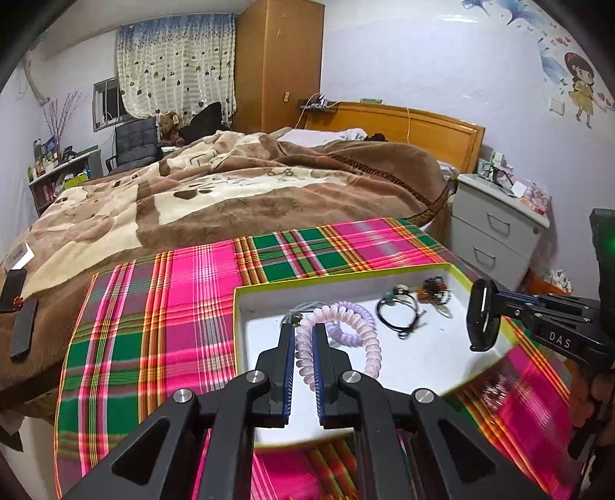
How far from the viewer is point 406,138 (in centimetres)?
115.9

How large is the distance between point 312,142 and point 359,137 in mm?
308

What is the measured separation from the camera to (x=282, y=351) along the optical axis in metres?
0.096

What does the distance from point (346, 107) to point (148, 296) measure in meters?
1.810

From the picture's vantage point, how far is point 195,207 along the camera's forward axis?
590 mm

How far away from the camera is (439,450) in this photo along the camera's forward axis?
0.130 feet

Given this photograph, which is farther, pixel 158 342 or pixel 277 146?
pixel 277 146

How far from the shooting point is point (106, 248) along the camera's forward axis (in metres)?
0.415

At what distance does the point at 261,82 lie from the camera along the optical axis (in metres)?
1.446

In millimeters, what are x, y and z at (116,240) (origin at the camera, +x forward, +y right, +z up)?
(442, -465, 71)

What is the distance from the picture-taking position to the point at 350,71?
1346 mm

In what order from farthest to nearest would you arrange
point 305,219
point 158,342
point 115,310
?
point 305,219 > point 115,310 > point 158,342

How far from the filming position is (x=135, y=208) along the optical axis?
56.3 centimetres

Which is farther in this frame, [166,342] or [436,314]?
[436,314]

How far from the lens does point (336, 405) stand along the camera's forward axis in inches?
2.68

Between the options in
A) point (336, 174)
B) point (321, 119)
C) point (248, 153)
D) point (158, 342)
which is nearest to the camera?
point (158, 342)

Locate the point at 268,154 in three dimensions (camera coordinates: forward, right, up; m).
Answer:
(1.122, -0.190, 0.596)

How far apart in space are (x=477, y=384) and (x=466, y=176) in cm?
81.7

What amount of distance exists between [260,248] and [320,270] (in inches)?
3.85

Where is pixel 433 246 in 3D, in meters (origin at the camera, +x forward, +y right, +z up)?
(0.383, 0.234, 0.040)

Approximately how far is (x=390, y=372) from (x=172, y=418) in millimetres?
188

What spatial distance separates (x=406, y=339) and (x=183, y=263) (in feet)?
0.992

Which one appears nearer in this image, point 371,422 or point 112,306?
point 371,422
